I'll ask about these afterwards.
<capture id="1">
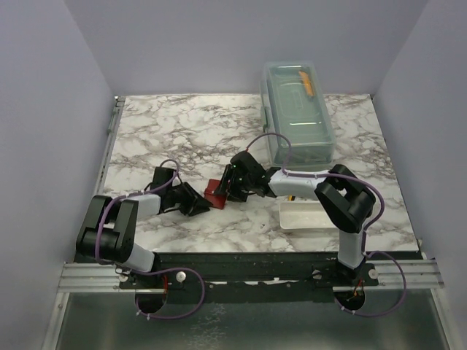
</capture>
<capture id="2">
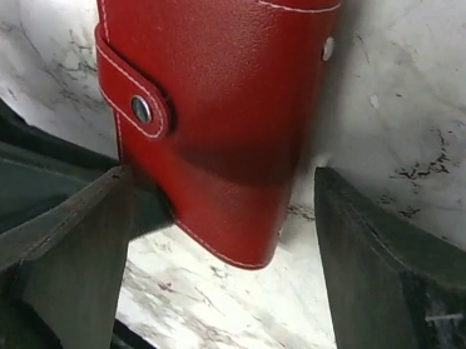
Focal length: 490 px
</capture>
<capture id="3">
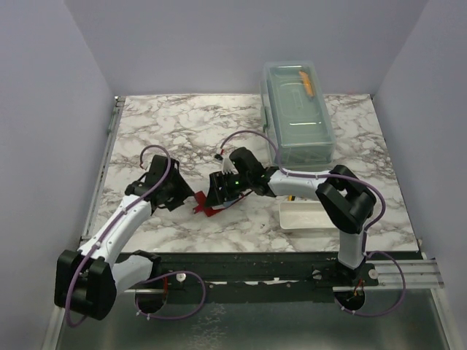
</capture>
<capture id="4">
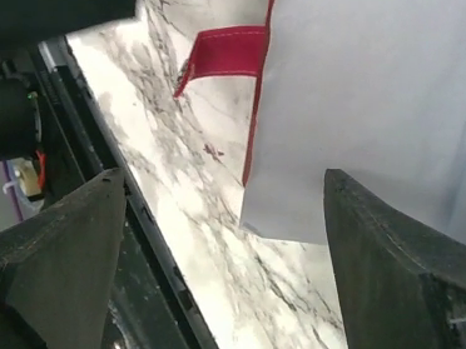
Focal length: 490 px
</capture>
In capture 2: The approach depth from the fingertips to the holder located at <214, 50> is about 11 mm.
